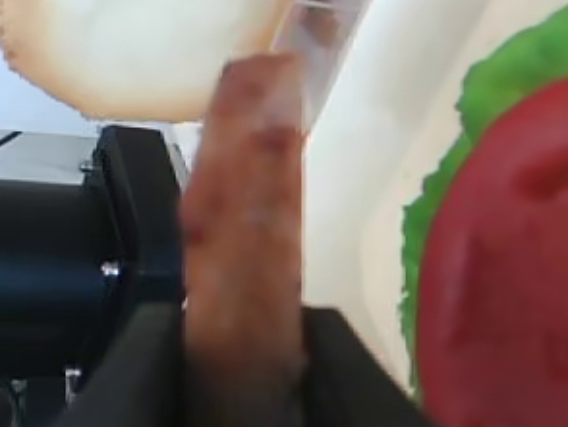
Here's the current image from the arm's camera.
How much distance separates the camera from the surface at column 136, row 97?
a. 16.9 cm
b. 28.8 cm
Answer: b.
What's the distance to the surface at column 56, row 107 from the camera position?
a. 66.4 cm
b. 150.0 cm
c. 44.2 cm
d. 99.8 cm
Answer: d.
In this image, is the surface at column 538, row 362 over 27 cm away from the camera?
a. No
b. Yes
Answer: a.
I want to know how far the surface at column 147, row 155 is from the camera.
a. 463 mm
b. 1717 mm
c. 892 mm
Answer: a.
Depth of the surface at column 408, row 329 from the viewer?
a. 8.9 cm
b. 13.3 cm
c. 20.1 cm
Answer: c.
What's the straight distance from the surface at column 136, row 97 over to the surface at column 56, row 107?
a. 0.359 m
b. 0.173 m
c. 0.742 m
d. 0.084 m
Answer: c.
